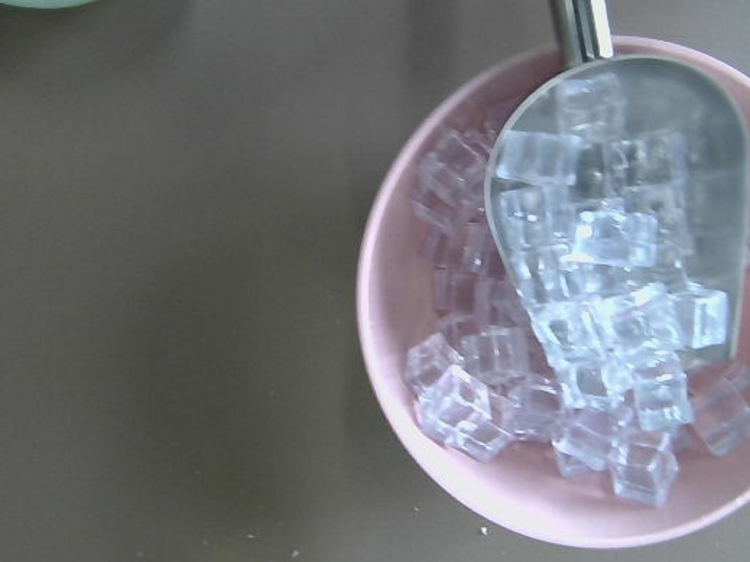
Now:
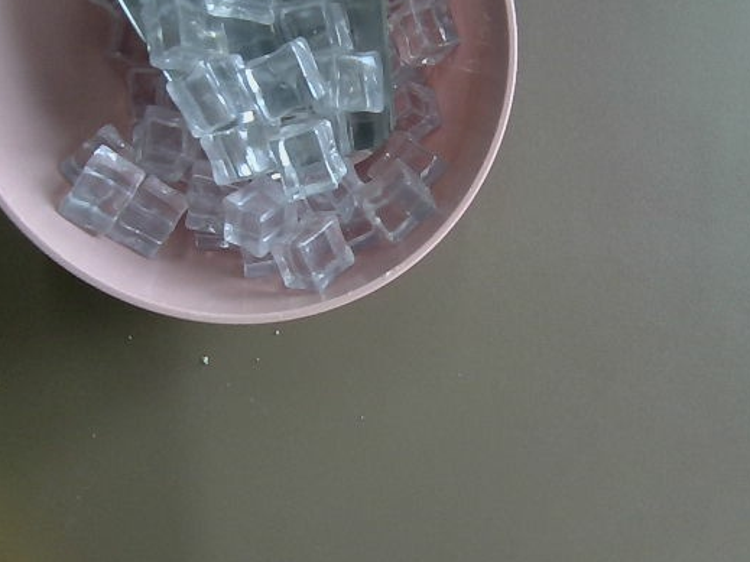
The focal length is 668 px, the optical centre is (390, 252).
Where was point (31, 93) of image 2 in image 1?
[385, 314]
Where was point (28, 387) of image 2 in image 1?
[324, 556]
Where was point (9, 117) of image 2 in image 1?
[383, 346]
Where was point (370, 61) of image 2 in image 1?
[716, 301]
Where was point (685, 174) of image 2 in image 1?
out of view
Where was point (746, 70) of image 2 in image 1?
out of view
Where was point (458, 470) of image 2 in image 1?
out of view
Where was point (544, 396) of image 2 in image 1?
out of view
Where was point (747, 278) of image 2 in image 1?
out of view
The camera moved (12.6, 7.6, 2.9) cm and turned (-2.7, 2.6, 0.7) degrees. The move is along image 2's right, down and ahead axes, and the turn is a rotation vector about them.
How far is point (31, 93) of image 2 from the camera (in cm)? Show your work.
Match in image 1: (385, 314)
Lens distortion: small
Without the rotation = (385, 314) rotated by (2.7, -2.6, -0.7) degrees = (355, 283)
Disparity in x = 355 - 31 = 324 px
Pixels from centre = 355 - 390 = -35 px
Depth = (focal length * move right - pixels from centre * move ahead) / disparity = (668 * 12.6 - (-35) * 2.9) / 324 = (8416.8 - (-101.5)) / 324 = 8518.3 / 324 = 26.3 cm
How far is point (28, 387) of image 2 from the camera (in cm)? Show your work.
Match in image 1: (324, 556)
Lens distortion: small
Without the rotation = (324, 556) rotated by (2.7, -2.6, -0.7) degrees = (298, 521)
Disparity in x = 298 - 28 = 270 px
Pixels from centre = 298 - 390 = -92 px
Depth = (focal length * move right - pixels from centre * move ahead) / disparity = (668 * 12.6 - (-92) * 2.9) / 270 = (8416.8 - (-266.8)) / 270 = 8683.6 / 270 = 32.2 cm
